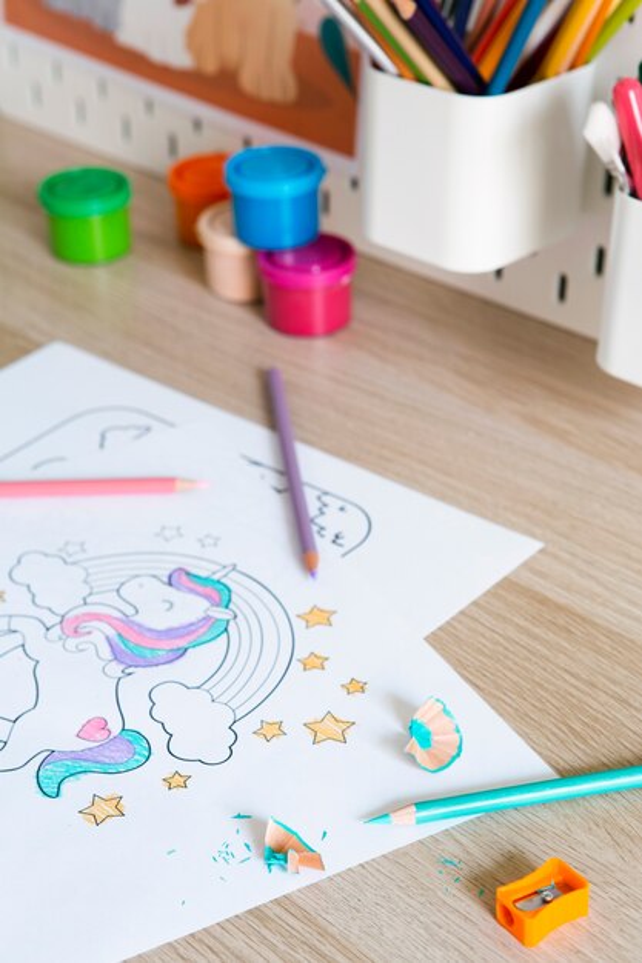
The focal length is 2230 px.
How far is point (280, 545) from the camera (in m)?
1.069
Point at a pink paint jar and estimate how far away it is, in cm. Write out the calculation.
Position in the image: (310, 286)
Opposite edges: (277, 329), (342, 239)
Size in the image = √((342 - 277)² + (329 - 239)²) = 111 px
True size ≈ 6.1 cm
Distance from the camera = focal length × true size / size in the image = 2230 × 6.1 / 111 = 122.5 cm
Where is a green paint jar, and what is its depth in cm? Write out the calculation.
Position in the image: (88, 214)
Opposite edges: (73, 168), (102, 260)
Size in the image = √((102 - 73)² + (260 - 168)²) = 96 px
True size ≈ 5.6 cm
Distance from the camera = focal length × true size / size in the image = 2230 × 5.6 / 96 = 130.1 cm
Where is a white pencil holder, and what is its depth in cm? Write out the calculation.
Position in the image: (471, 169)
Opposite edges: (364, 179), (585, 157)
Size in the image = √((585 - 364)² + (179 - 157)²) = 222 px
True size ≈ 11.2 cm
Distance from the camera = focal length × true size / size in the image = 2230 × 11.2 / 222 = 112.5 cm
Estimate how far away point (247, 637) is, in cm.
101.9
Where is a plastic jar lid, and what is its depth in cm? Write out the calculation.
Position in the image: (274, 173)
Opposite edges: (225, 174), (324, 169)
Size in the image = √((324 - 225)² + (174 - 169)²) = 99 px
True size ≈ 5.4 cm
Distance from the camera = focal length × true size / size in the image = 2230 × 5.4 / 99 = 121.6 cm
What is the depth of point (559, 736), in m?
0.971
